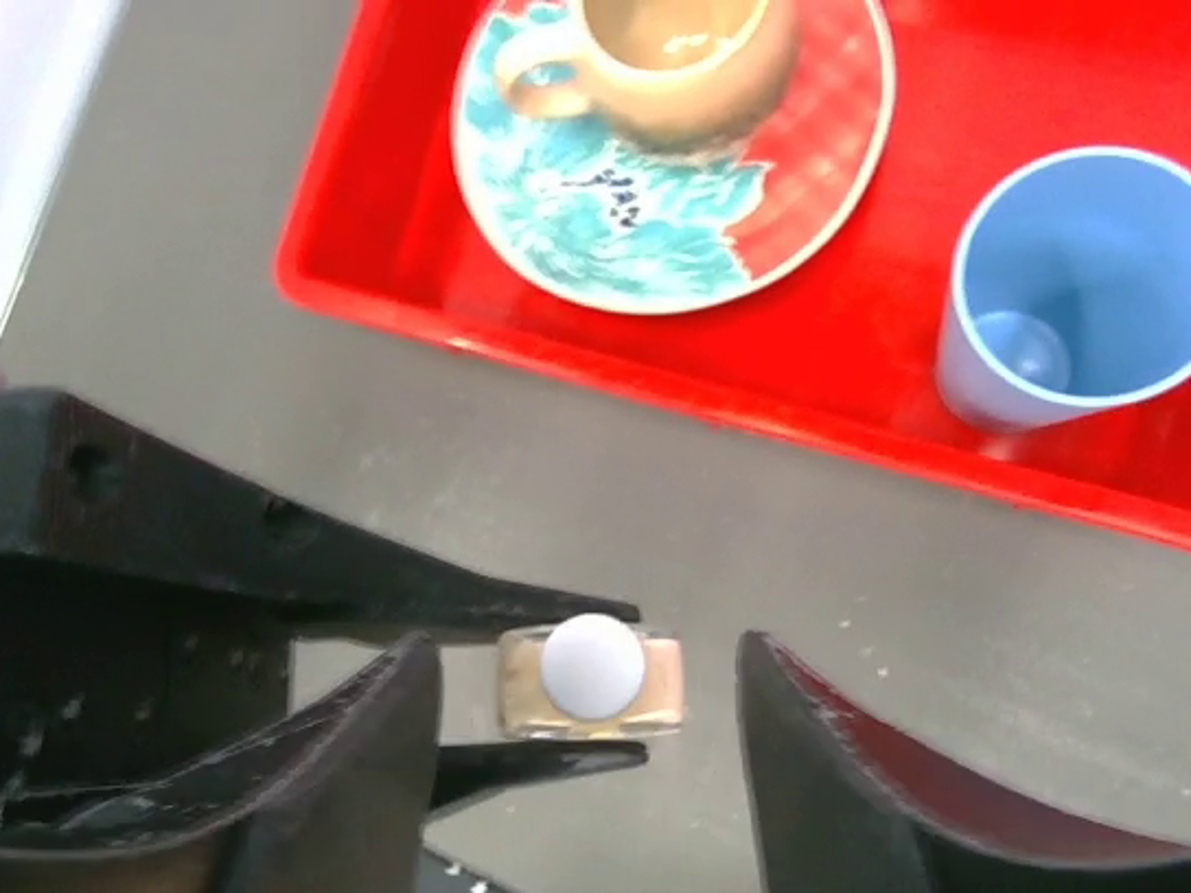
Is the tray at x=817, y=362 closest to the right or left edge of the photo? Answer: right
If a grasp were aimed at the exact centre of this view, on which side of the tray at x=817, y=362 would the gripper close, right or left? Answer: left
